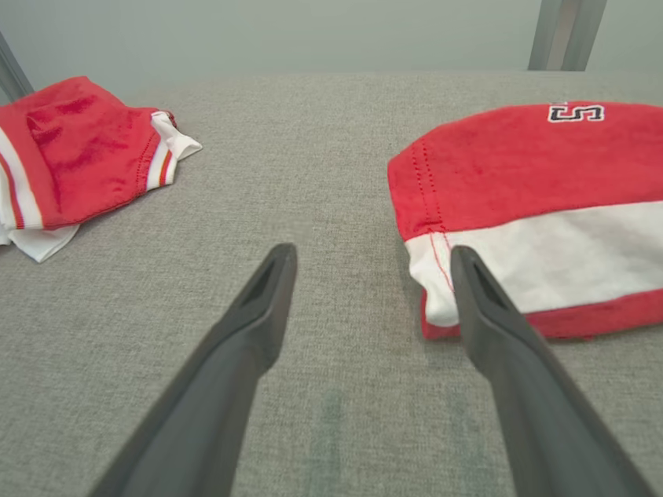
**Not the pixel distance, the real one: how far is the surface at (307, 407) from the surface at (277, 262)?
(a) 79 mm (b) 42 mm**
a

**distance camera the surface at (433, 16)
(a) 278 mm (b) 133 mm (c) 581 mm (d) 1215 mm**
c

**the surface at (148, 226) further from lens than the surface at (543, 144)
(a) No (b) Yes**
b

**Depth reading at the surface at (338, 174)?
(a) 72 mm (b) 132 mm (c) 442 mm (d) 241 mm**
d

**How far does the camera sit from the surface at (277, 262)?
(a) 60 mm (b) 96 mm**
b

